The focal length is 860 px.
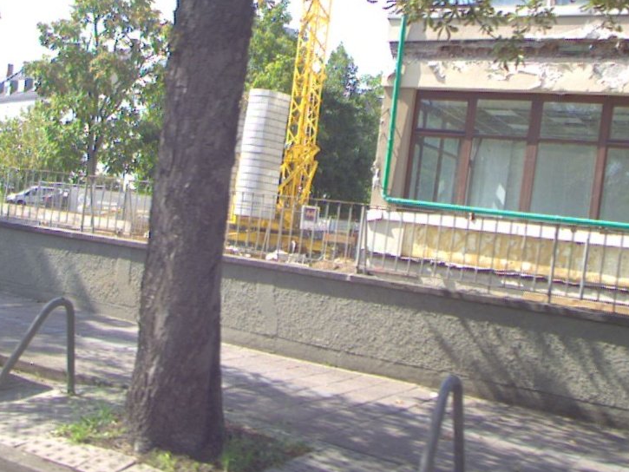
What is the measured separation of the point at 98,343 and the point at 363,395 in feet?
9.47

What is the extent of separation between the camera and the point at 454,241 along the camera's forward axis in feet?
59.7

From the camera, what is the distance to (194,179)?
4.93 meters

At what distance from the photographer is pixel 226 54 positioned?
4966 millimetres

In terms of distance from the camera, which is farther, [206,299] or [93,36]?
[93,36]

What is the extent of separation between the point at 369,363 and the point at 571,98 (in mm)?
10278

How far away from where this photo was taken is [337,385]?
837 cm

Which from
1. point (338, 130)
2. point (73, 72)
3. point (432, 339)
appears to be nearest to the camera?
point (432, 339)

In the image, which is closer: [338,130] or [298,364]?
[298,364]

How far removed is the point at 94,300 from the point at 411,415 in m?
4.98

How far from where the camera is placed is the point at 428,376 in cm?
876

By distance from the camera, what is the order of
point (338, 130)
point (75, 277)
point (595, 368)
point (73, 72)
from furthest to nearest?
point (338, 130)
point (73, 72)
point (75, 277)
point (595, 368)

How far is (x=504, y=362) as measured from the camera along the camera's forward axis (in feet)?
27.6

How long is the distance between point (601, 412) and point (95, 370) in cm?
459

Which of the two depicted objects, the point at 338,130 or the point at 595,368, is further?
the point at 338,130

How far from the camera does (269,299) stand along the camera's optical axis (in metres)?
9.64

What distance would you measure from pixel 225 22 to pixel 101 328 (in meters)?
5.68

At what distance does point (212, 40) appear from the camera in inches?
194

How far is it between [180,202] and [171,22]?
1096mm

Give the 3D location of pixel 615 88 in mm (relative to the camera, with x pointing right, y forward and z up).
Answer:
(5649, 16865, 2691)

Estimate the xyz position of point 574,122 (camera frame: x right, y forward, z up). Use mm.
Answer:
(5669, 19504, 2402)

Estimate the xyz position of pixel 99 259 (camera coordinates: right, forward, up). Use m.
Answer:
(-2.78, 10.80, -0.30)

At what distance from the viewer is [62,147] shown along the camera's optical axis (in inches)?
1864
